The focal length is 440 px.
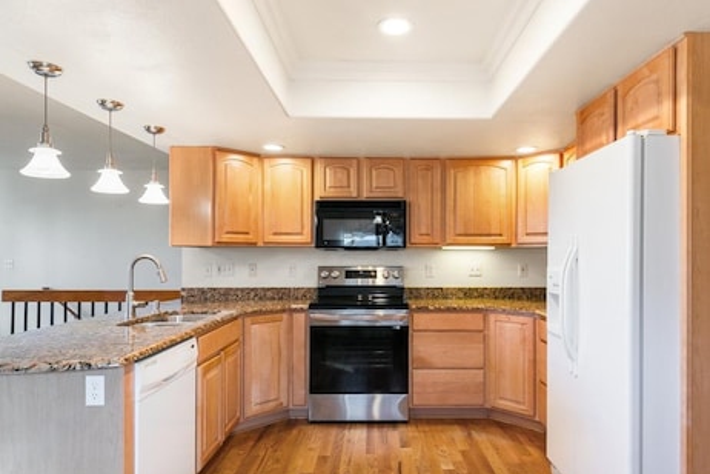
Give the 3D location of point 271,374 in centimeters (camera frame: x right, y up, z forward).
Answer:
(-62, -104, 336)

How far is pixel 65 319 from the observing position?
17.5ft

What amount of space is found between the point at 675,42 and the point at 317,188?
2.61 m

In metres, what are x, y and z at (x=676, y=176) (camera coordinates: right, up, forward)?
(1.24, 0.23, 1.65)

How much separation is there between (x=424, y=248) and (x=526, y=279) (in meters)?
0.98

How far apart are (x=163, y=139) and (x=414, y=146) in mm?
1869

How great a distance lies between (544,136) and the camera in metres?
3.10

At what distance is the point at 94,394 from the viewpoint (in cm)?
169

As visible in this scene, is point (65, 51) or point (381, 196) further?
point (381, 196)

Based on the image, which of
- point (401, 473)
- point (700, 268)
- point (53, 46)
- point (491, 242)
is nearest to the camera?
point (700, 268)

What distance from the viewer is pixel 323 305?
348cm

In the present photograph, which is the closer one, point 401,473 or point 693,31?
point 693,31

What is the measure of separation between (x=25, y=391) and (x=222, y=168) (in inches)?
87.9

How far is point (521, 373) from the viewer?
10.4ft

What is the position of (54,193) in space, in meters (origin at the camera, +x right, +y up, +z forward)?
(-3.93, 0.56, 6.13)

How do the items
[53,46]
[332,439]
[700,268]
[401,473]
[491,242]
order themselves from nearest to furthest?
[700,268], [53,46], [401,473], [332,439], [491,242]

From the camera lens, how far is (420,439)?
3.02 m

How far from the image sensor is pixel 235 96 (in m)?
2.45

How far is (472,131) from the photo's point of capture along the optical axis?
2.97 meters

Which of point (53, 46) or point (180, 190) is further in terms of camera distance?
point (180, 190)

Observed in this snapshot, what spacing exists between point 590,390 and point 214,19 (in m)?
2.16

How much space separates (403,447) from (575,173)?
2.03 metres

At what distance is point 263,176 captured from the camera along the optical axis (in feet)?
12.4
